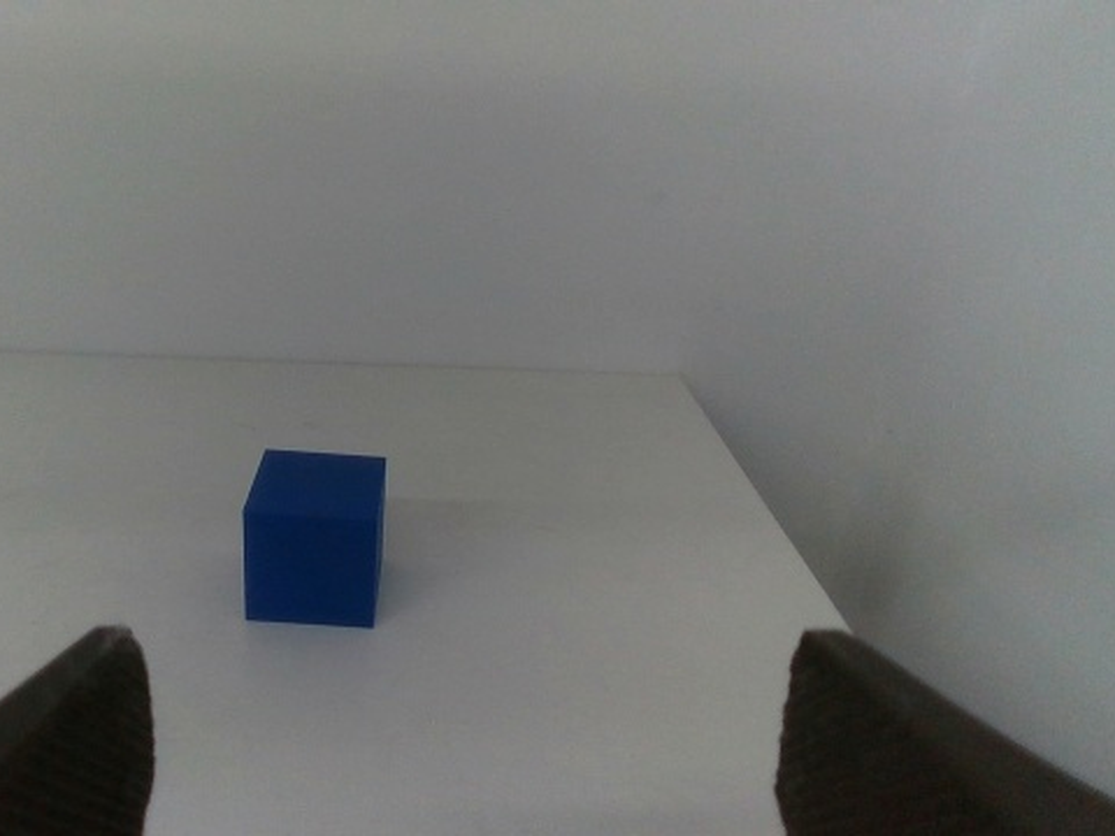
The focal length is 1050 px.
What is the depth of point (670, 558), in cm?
48.6
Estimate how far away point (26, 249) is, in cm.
62.7
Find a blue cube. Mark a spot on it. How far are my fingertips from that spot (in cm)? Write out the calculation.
Where the fingertips would meet: pixel (477, 695), depth ≈ 11.9 cm
Blue cube: pixel (314, 539), depth ≈ 39.6 cm
Forward = object depth - fingertip depth = 39.6 - 11.9 = 27.7 cm
Right of the fingertips ≈ -4.6 cm
Down from the fingertips ≈ 1.5 cm
Distance = √(forward² + right² + down²) = √(27.7² + (-4.6)² + 1.5²) = 28.1 cm
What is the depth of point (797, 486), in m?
0.724
